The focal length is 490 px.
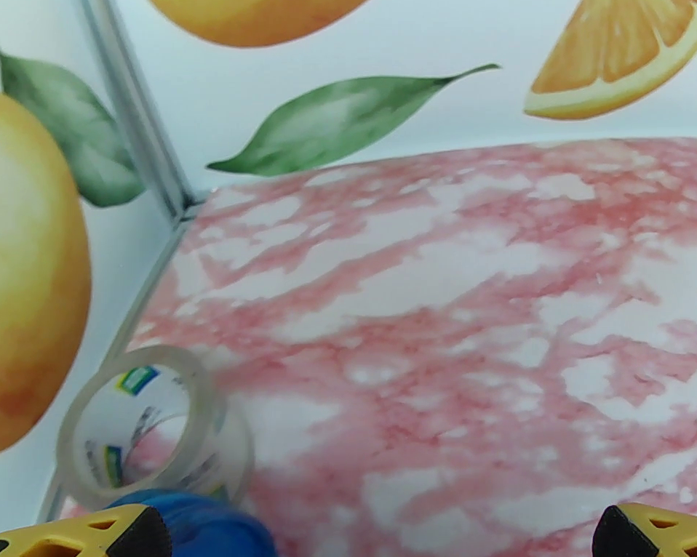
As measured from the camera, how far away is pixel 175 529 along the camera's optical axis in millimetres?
146

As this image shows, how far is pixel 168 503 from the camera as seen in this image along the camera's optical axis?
0.155 metres

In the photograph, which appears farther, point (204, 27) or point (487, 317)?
point (204, 27)

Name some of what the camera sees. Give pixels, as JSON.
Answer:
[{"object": "clear tape roll", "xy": [152, 427]}]

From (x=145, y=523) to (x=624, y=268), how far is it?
0.295 metres

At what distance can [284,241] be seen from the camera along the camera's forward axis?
38.5cm

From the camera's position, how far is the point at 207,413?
216 millimetres

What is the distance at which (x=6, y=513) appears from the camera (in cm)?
25.9

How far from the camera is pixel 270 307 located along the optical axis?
0.330 metres

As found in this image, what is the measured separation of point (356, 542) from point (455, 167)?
315 mm

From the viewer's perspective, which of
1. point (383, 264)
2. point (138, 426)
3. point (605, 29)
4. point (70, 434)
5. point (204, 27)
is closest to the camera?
point (70, 434)

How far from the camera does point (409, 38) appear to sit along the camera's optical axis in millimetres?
402

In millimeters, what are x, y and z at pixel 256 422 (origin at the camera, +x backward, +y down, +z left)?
(-260, 79, 51)

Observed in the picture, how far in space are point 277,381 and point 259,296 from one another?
8.2 cm

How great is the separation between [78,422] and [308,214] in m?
0.252

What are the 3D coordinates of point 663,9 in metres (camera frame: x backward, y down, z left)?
(-0.325, -0.256, -0.285)

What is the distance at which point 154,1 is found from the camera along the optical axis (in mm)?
393

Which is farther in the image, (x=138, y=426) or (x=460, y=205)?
(x=460, y=205)
